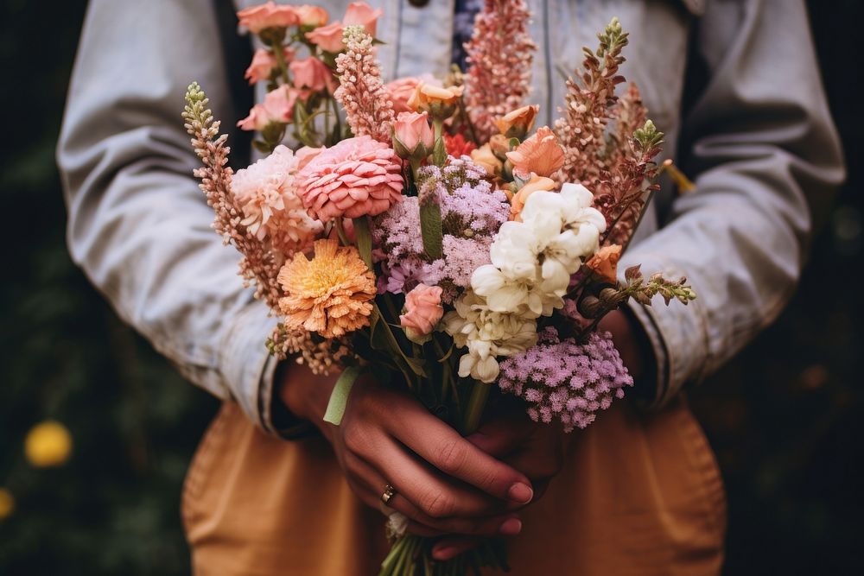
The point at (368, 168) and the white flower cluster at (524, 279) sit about 117 mm from each other.
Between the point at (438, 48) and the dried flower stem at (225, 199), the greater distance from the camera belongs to the point at (438, 48).
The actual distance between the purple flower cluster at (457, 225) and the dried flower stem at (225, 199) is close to 151 mm.
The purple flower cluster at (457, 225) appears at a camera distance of 675 mm.
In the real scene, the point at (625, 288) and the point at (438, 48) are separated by 354 mm, point to point.
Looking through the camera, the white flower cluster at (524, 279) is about 638 mm away.
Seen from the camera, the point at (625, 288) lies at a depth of 672 mm.
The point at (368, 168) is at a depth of 641 mm.
